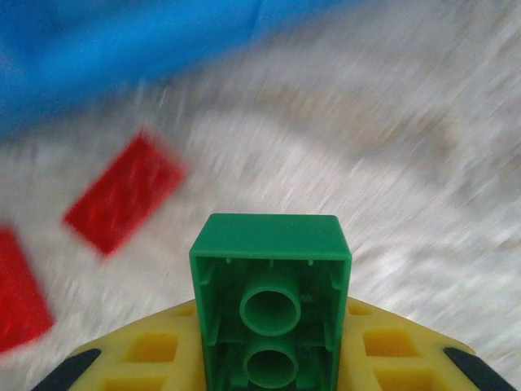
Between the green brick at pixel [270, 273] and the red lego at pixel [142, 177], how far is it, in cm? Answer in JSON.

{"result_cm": 12}

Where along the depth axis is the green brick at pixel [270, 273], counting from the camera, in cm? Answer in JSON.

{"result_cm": 7}

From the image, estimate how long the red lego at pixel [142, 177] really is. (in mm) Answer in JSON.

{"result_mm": 62}

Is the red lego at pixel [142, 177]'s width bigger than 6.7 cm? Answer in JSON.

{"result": false}

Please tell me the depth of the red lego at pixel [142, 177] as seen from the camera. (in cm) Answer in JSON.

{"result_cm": 17}

